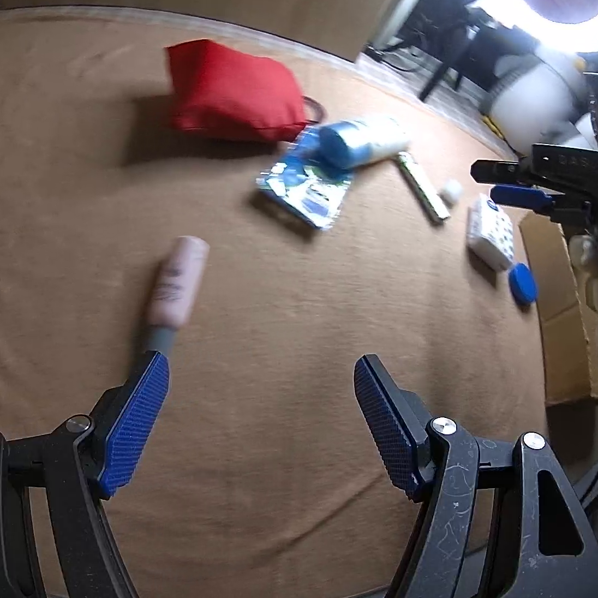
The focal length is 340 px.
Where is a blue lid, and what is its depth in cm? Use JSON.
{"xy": [523, 283], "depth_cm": 29.4}
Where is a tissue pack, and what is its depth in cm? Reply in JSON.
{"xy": [492, 231], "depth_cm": 28.3}
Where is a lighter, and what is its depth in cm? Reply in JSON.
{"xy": [424, 187], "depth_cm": 30.2}
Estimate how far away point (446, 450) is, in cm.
6.2
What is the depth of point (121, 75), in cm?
26.4
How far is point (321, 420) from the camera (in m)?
0.188
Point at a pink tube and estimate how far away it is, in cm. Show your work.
Location: (175, 289)
Endpoints: (150, 289), (193, 304)
Apparent size = sqrt((193 - 150)^2 + (304 - 289)^2) = 46 px
Real size ≈ 2.6 cm
Depth = focal length * real size / apparent size = 340 * 2.6 / 46 = 19.2 cm
